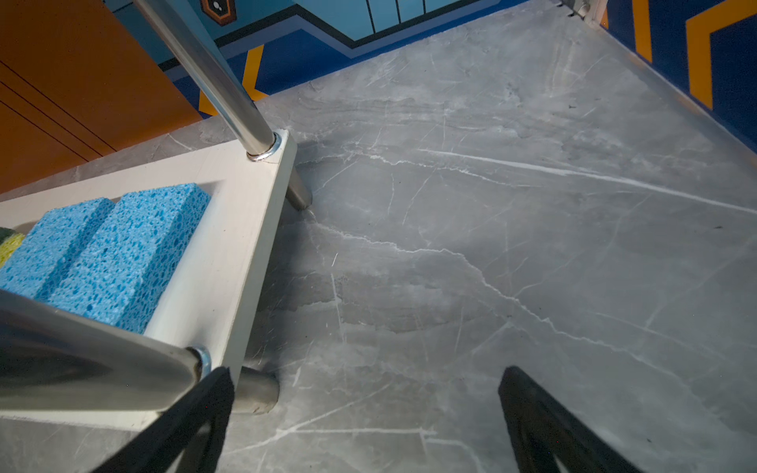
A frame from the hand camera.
Operator: From the wrist camera view, how far is the blue sponge at (x=114, y=284) from the fingertips?
Robot: 16.6 cm
